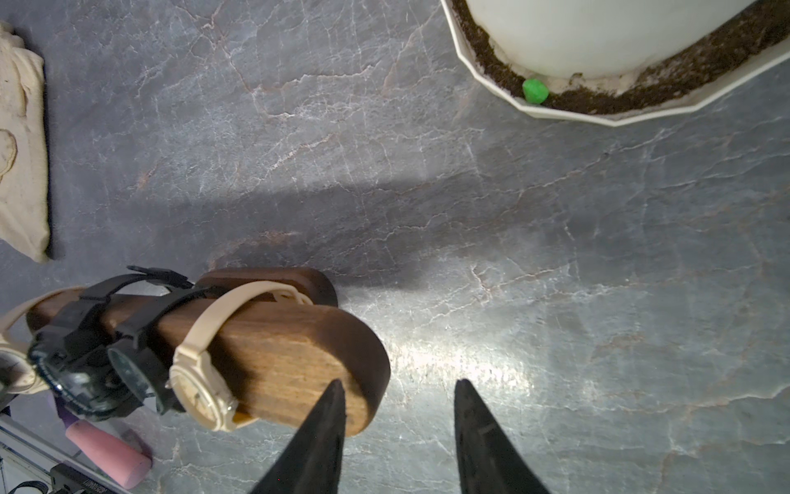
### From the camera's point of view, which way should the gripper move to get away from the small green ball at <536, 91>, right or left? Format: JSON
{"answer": "left"}

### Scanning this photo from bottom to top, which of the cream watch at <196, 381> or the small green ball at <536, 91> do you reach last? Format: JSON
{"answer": "the small green ball"}

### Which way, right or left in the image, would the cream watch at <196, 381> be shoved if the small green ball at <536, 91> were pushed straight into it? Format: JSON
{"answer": "left"}

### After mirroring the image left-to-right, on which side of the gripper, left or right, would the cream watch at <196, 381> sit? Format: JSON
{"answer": "right"}

